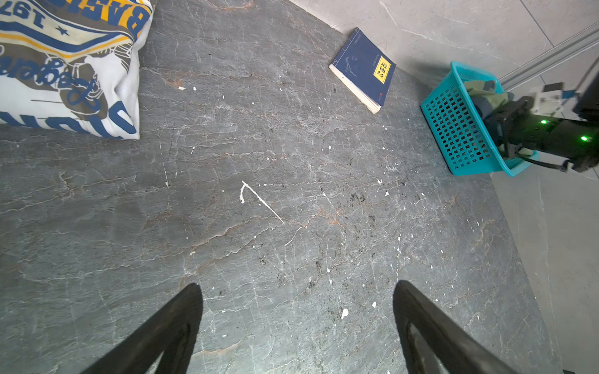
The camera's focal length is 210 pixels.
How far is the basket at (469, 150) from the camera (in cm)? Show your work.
True size ≈ 22.3 cm
Edges: (450, 71), (494, 171)
Size in pixels = √((494 - 450)² + (171 - 71)²) = 109 px
Distance from the camera = focal length · true size / size in pixels = 210 · 22.3 / 109 = 43.0 cm
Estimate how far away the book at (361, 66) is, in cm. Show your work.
True size ≈ 12.6 cm
Edges: (342, 48), (387, 91)
Size in pixels = √((387 - 342)² + (91 - 48)²) = 62 px
Distance from the camera = focal length · true size / size in pixels = 210 · 12.6 / 62 = 42.7 cm
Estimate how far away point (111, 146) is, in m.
0.197
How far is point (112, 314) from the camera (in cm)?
16.2
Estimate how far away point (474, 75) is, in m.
0.550
